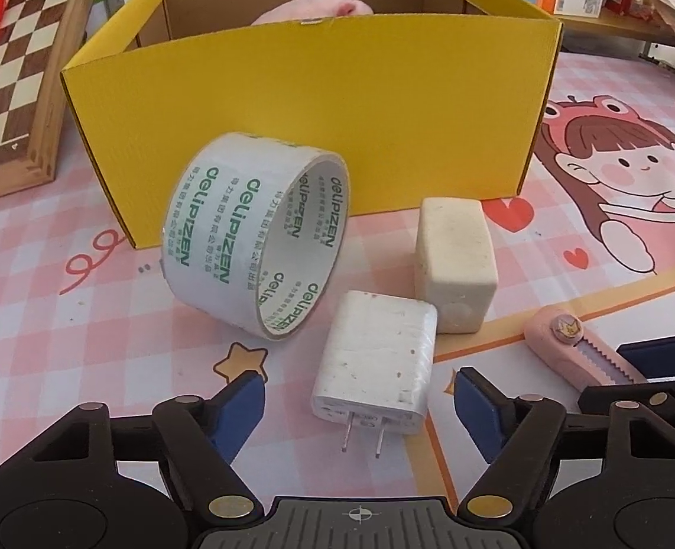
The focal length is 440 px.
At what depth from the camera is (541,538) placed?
0.049 metres

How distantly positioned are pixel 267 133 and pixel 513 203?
15.6 cm

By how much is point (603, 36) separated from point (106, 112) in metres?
0.613

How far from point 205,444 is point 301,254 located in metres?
0.152

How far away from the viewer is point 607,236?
237 mm

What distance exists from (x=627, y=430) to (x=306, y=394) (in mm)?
135

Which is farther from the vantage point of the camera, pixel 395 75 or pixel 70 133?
pixel 70 133

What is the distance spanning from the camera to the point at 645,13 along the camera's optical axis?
0.463 metres

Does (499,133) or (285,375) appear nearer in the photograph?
(285,375)

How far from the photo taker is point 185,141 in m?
0.196

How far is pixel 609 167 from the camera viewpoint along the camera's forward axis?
0.927 feet

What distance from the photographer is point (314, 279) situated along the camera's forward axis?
21.9 centimetres

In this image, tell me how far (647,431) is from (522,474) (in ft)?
0.116

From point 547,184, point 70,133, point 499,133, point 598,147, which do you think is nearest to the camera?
point 499,133

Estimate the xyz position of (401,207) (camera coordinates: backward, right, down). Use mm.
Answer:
(-253, 37, -39)

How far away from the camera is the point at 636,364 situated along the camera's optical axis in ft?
0.535

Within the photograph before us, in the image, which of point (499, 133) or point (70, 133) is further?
point (70, 133)

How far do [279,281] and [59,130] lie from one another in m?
0.257

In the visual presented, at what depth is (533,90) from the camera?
0.659 ft

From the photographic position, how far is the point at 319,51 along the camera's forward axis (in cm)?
17.2

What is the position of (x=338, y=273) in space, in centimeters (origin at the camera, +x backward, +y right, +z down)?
(-22.7, 0.0, 0.0)

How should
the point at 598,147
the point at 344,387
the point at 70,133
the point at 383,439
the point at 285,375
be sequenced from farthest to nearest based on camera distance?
the point at 70,133 > the point at 598,147 > the point at 285,375 > the point at 383,439 > the point at 344,387

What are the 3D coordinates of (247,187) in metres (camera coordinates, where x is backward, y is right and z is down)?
(-0.150, -0.032, -0.030)
